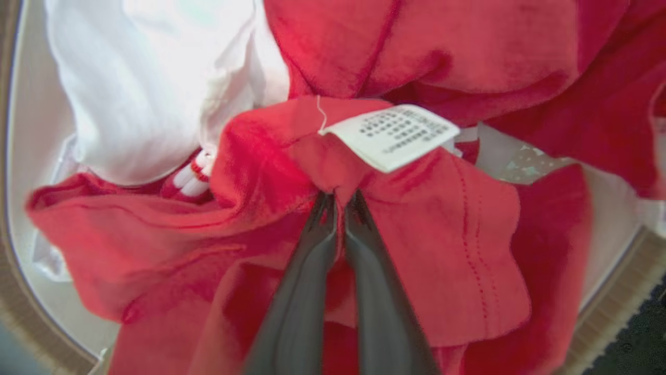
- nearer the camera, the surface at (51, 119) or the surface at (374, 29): surface at (374, 29)
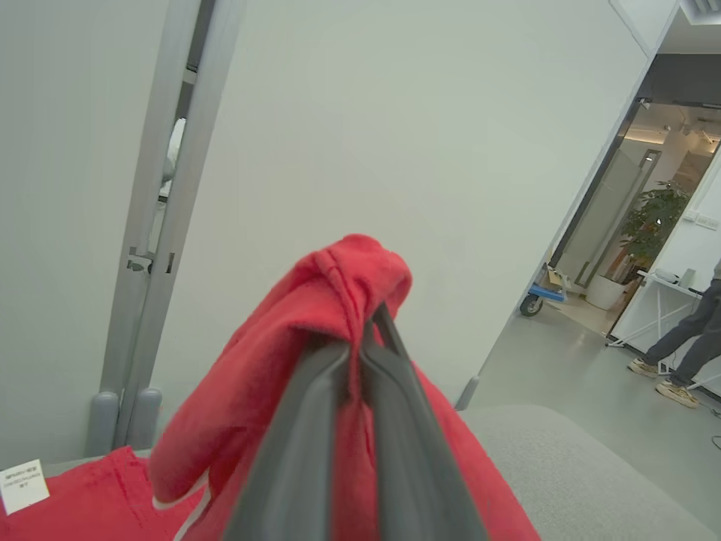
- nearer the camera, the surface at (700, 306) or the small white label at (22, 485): small white label at (22, 485)
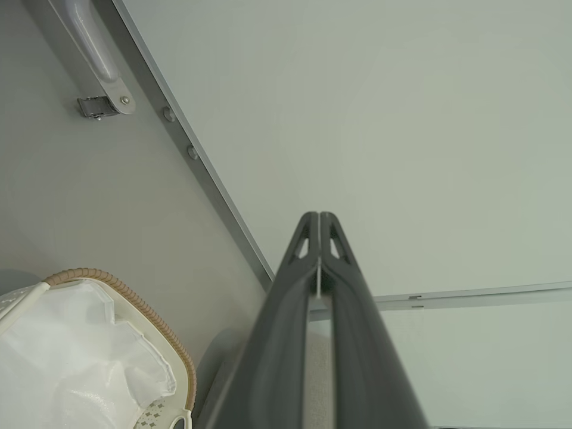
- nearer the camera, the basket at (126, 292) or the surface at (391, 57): basket at (126, 292)
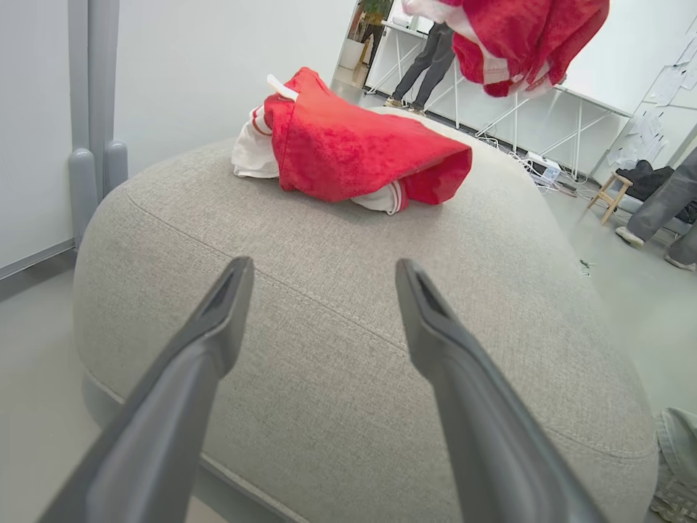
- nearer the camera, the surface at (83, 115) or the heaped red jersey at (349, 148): heaped red jersey at (349, 148)
